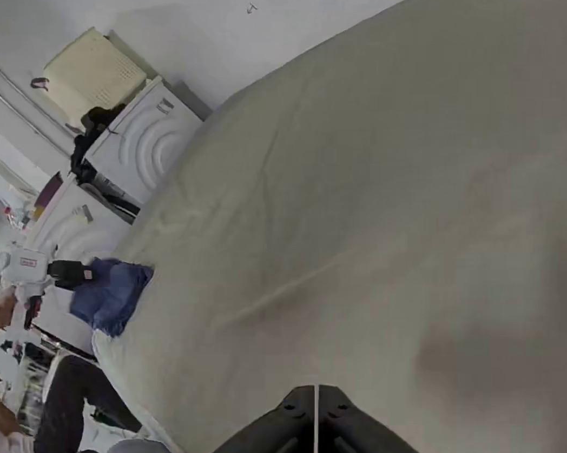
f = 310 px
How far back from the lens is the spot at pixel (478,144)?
217 millimetres

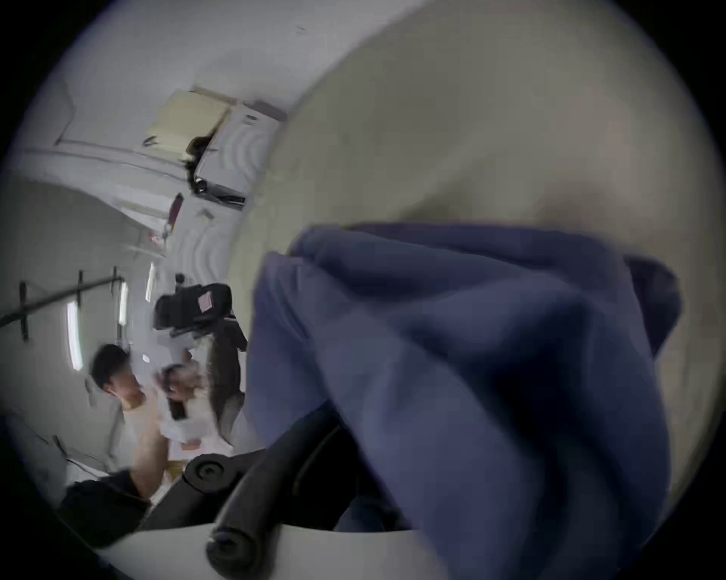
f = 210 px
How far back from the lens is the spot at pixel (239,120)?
830 millimetres

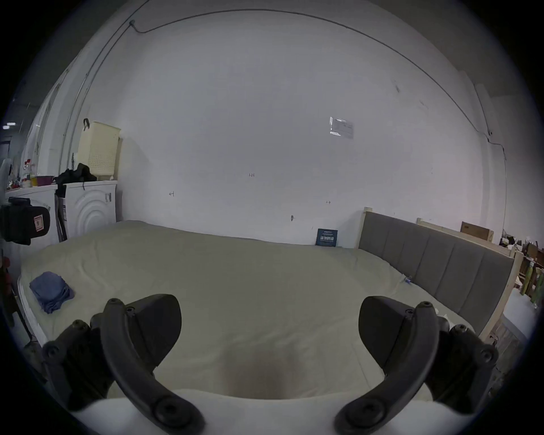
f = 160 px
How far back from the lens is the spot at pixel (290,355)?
286 millimetres

